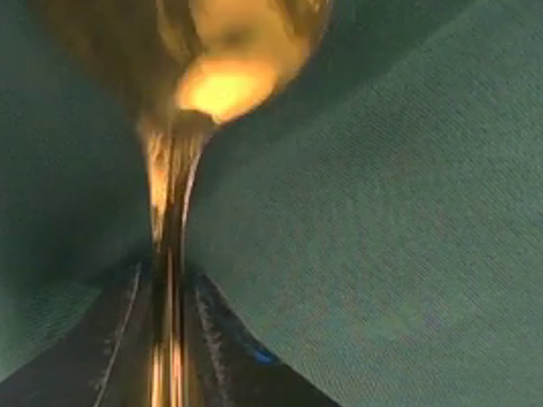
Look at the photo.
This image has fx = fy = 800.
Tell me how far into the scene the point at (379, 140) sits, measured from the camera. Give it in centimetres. 13.3 centimetres
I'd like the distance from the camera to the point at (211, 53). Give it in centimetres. 11.2 centimetres
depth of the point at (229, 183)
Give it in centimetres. 13.7 centimetres
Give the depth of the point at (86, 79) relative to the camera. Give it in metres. 0.123 metres
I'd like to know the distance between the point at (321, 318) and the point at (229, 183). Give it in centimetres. 3.6 centimetres
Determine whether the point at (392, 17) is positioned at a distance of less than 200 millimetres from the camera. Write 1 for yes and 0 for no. 1
